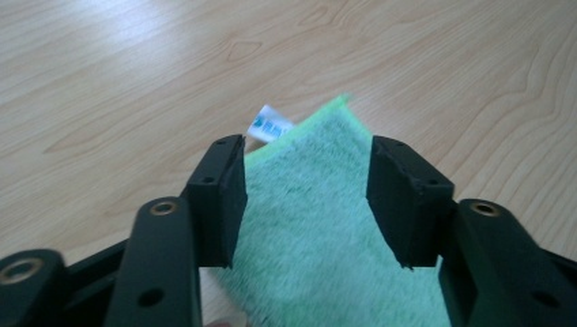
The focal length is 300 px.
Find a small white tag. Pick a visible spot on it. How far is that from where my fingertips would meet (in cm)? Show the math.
Where the fingertips would meet: pixel (301, 150), depth ≈ 10.8 cm
Small white tag: pixel (271, 126), depth ≈ 17.6 cm
Forward = object depth - fingertip depth = 17.6 - 10.8 = 6.8 cm
Right of the fingertips ≈ -1.5 cm
Down from the fingertips ≈ -1.8 cm
Distance = √(forward² + right² + down²) = √(6.8² + (-1.5)² + (-1.8)²) = 7.2 cm
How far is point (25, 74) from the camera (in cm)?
19.1
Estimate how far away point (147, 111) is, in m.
0.188
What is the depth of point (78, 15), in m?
0.219
